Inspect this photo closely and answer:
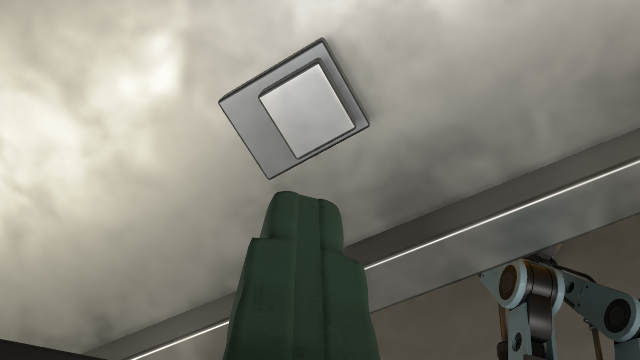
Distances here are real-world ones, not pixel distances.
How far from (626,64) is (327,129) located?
0.247m

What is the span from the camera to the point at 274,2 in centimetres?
41.0

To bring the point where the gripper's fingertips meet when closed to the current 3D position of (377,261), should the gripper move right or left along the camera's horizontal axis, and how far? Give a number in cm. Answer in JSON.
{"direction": "right", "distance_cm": 5.5}

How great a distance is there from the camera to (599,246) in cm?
141.7

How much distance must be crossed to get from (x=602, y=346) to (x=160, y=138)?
5.114 feet

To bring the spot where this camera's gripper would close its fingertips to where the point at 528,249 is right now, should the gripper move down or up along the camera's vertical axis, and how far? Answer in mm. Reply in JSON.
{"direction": "down", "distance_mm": 44}

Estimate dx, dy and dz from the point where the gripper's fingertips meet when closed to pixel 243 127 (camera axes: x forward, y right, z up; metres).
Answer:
(0.271, -0.057, 0.056)

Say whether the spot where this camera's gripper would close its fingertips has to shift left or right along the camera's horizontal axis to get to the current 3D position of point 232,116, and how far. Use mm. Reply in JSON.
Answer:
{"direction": "left", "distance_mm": 66}

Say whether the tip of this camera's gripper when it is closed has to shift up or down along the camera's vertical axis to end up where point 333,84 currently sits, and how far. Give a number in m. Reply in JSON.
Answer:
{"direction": "up", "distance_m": 0.085}

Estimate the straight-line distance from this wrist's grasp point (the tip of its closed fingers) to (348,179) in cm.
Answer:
31.2

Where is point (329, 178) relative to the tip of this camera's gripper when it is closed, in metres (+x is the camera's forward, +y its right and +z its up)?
(0.311, 0.015, 0.015)

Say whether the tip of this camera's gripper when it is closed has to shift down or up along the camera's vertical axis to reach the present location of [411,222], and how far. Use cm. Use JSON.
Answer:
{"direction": "down", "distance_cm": 2.5}

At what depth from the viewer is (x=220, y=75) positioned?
17.08 inches

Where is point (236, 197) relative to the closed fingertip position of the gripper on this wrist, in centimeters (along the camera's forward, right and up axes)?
(32.3, -7.1, -0.3)

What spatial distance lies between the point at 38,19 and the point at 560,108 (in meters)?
0.440

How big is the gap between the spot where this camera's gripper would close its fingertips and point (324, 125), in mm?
248

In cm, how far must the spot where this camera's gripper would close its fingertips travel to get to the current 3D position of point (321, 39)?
27.7

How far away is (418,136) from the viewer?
444 millimetres

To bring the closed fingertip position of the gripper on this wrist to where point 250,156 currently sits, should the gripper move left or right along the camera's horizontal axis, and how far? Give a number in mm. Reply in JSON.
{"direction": "left", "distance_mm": 56}

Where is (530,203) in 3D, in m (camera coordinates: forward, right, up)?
(0.408, 0.167, -0.019)
